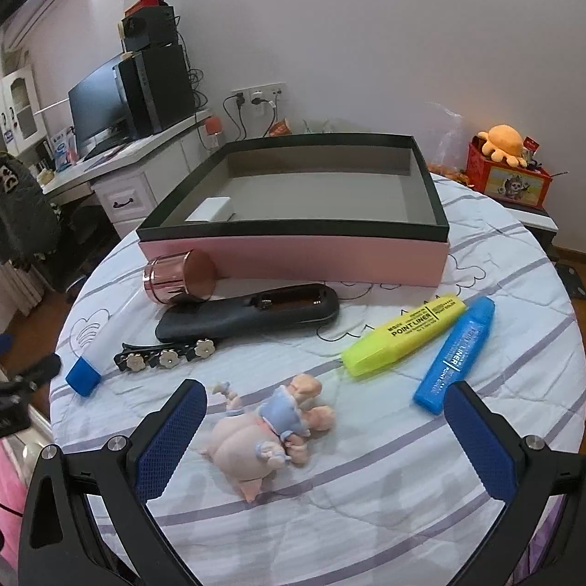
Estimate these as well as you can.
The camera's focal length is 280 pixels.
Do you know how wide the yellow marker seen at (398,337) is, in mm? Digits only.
25
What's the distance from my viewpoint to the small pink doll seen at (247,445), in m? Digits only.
0.127
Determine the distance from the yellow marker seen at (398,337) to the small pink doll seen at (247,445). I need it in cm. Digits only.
11.4
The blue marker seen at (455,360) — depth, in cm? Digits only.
16.7
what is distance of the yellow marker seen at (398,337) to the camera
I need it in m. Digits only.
0.182
